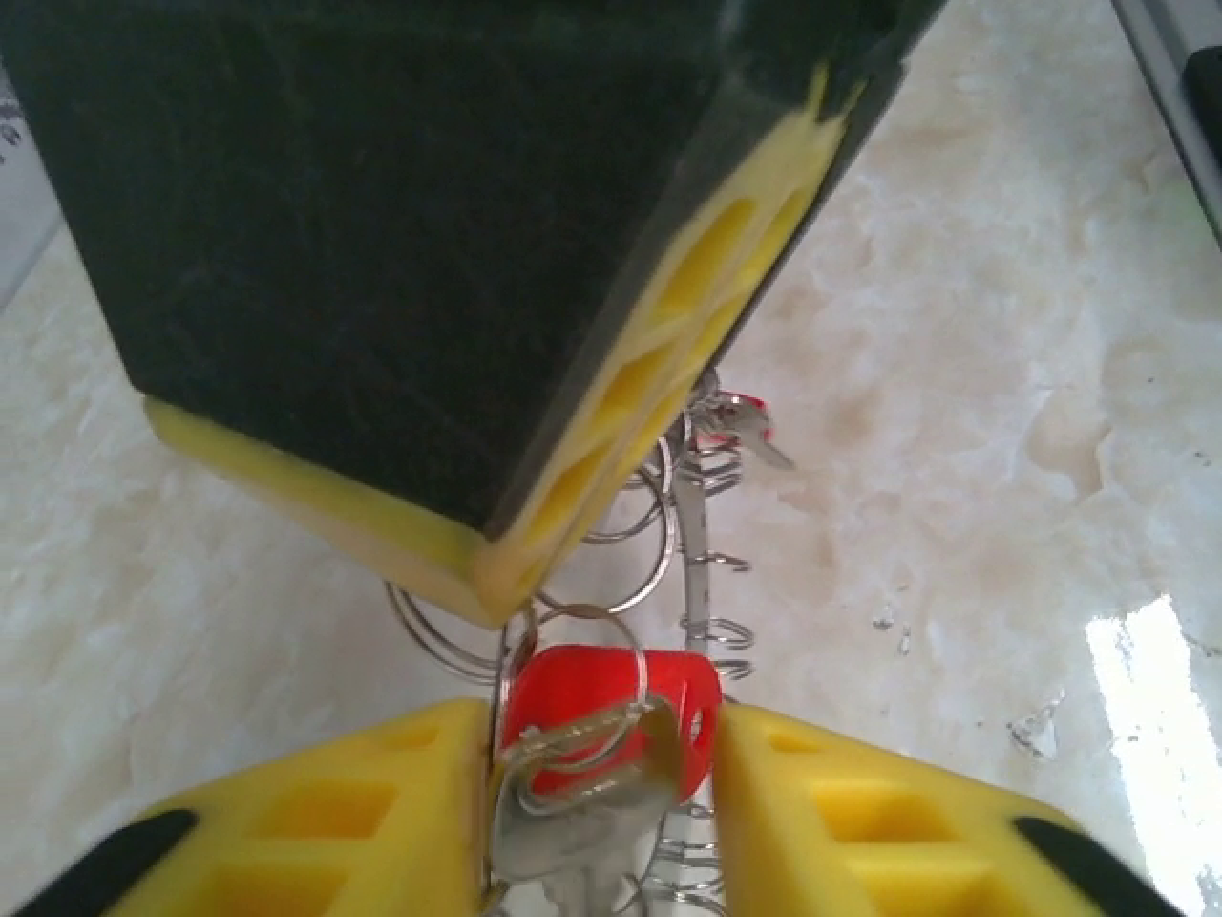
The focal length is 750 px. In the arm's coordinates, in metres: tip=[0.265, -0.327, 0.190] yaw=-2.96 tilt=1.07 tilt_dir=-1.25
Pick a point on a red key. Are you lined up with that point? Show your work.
Red key: at (569, 682)
Going straight down, the gripper lands at: (604, 739)
Offset right in the picture: about -0.002 m
Offset up in the picture: about 0.004 m
Picture right, in the arm's axes = (cos(yaw), sin(yaw)) = (cos(-2.96), sin(-2.96)) = (-0.984, -0.181)
Picture up, in the arm's axes = (-sin(yaw), cos(yaw)) = (0.181, -0.984)
Move = offset right * picture right + offset up * picture up = -0.002 * (-0.984, -0.181) + 0.004 * (0.181, -0.984) = (0.003, -0.004) m
Target = tip + move = (0.265, -0.327) + (0.003, -0.004) = (0.268, -0.331) m
Distance to move = sqrt(0.003^2 + (-0.004)^2) = 0.005 m
Lined up (within 0.02 m)? 0.005 < 0.02, so yes
